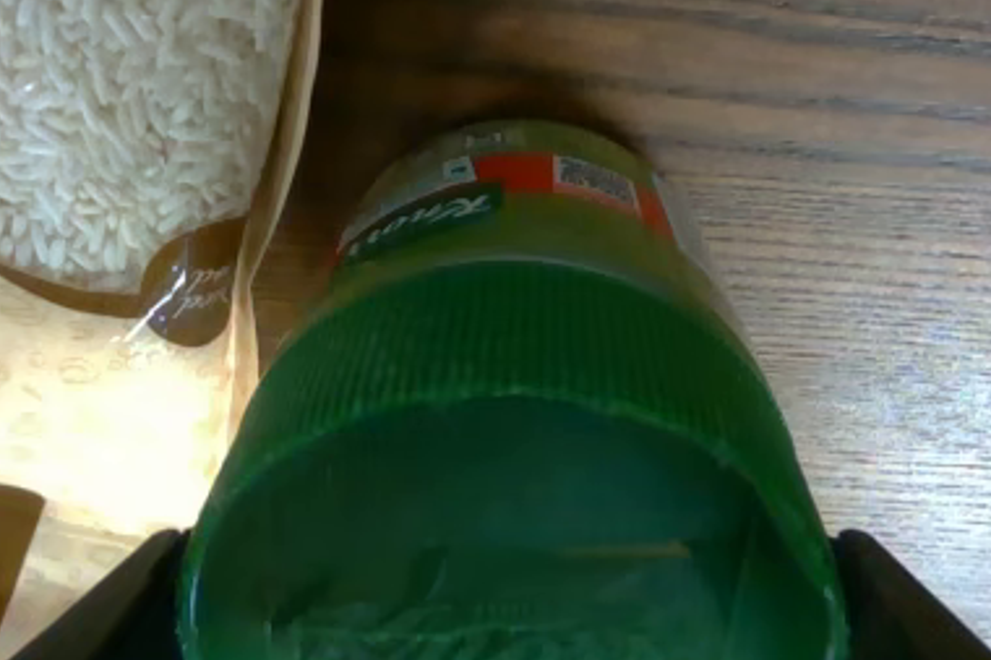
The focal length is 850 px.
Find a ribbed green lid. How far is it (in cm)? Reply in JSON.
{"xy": [509, 551], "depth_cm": 8.0}
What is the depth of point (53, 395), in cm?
13.1
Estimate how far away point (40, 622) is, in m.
0.17
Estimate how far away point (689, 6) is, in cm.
13.4
